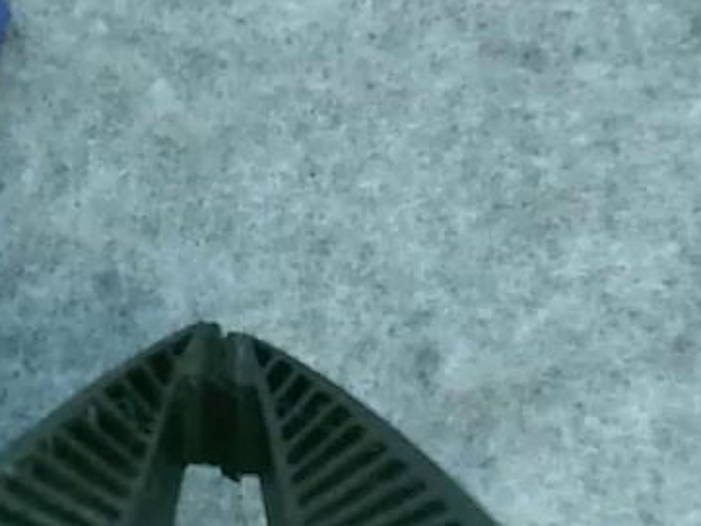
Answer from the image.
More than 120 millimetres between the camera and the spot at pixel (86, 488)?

No.

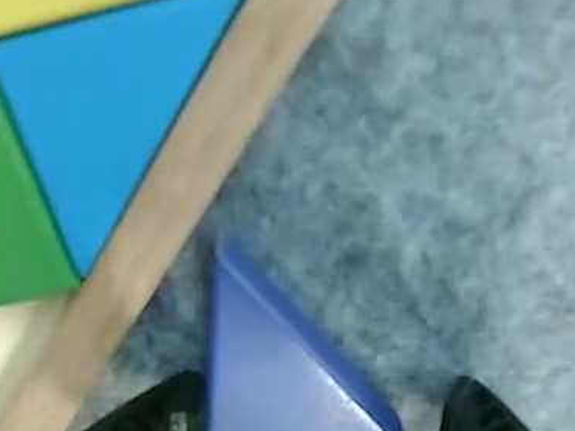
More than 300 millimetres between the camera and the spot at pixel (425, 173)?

No.

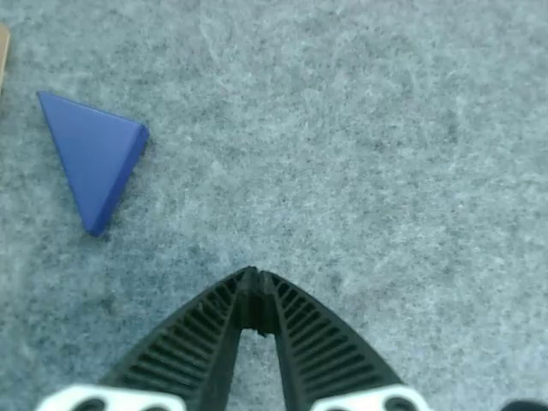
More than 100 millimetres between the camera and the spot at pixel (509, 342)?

Yes.

